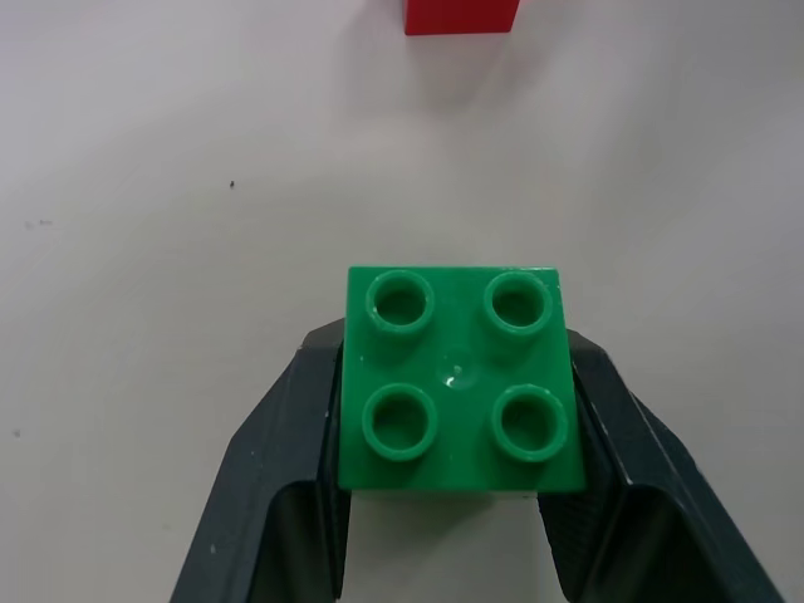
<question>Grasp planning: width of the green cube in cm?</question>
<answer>3.3 cm</answer>
